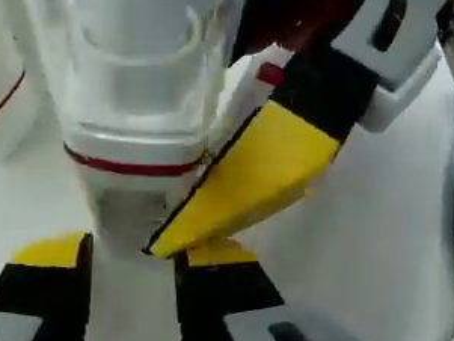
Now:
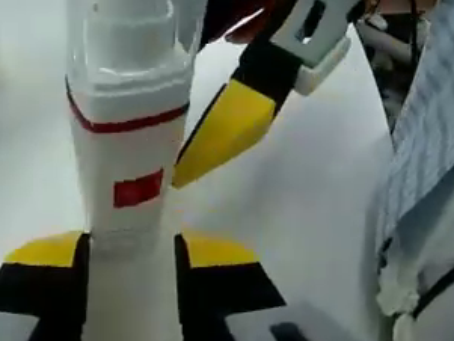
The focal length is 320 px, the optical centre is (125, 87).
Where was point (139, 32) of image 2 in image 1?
moved
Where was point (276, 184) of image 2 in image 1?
[377, 163]
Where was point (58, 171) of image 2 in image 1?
hidden
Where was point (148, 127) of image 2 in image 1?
moved
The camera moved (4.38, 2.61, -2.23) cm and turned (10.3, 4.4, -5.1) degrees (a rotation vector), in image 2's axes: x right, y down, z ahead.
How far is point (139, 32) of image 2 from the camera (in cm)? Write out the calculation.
Match in image 1: it moved, so can't triangulate
Depth ≈ 6.8 cm
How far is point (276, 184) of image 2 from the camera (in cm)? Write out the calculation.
Match in image 1: (377, 163)
Lens distortion: too large to triangulate
Depth ≈ 15.9 cm
